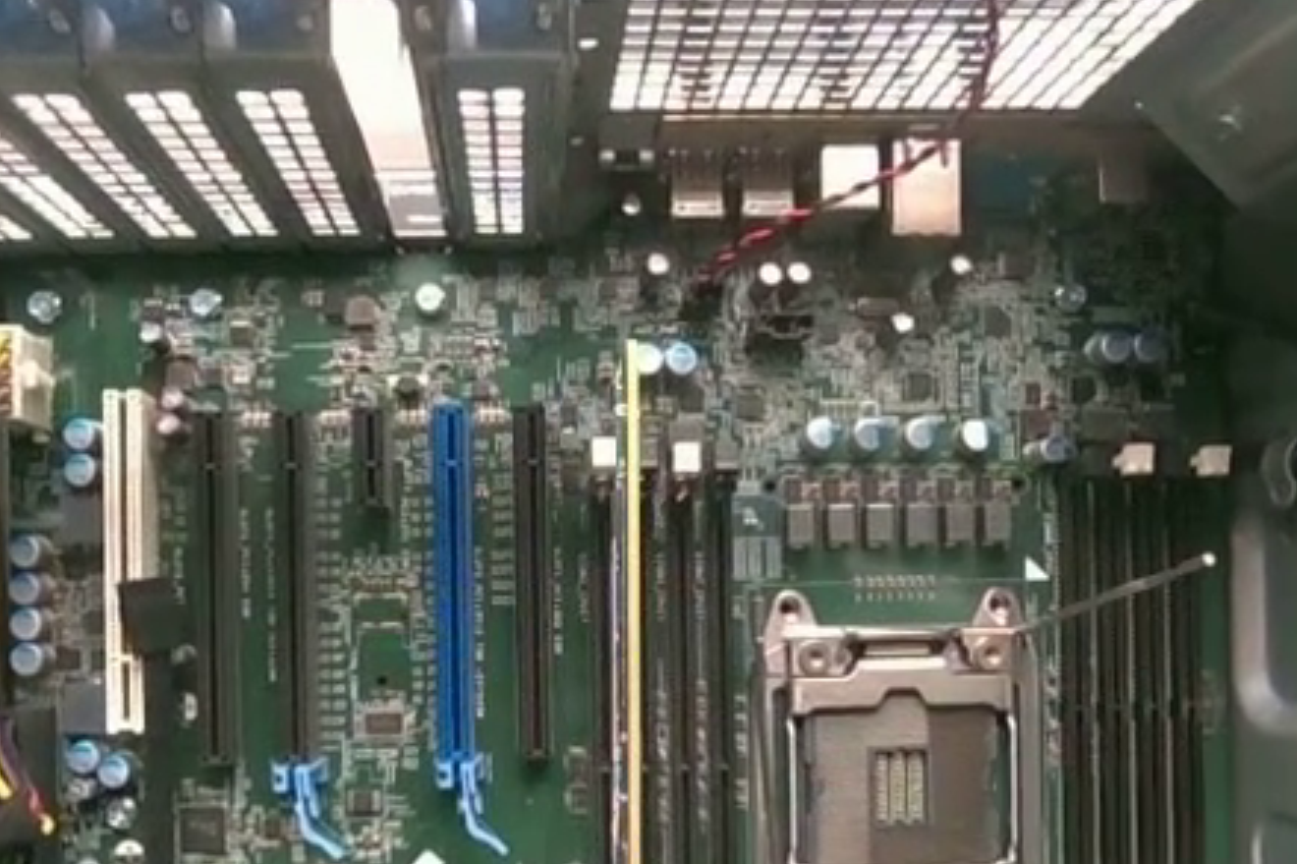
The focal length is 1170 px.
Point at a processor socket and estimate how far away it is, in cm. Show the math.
Location: (894, 735)
Edges: (752, 787), (1038, 776)
Size in pixels = √((1038 - 752)² + (787 - 776)²) = 286 px
True size ≈ 7.8 cm
Distance = focal length · true size / size in pixels = 1170 · 7.8 / 286 = 31.9 cm
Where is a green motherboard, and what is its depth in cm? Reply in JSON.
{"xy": [879, 429], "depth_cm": 31.0}
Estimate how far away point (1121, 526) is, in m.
0.31
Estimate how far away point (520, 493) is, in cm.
30.2
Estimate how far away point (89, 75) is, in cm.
20.2
